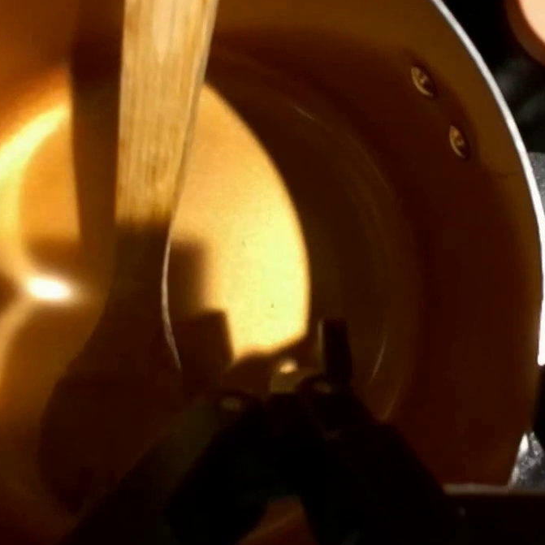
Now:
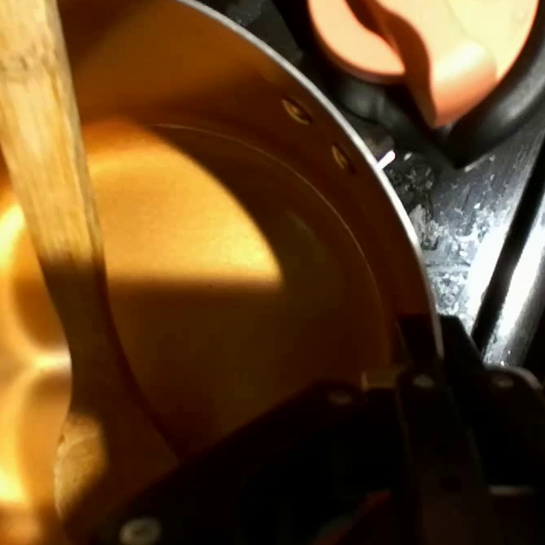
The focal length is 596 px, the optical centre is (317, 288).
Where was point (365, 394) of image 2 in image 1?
on the gripper
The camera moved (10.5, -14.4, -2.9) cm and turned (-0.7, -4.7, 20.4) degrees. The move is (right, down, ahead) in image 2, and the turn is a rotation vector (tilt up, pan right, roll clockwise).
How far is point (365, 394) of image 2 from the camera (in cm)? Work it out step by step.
Same point in image 1: it moves with the camera, so can't triangulate
Estimated depth: about 12.9 cm
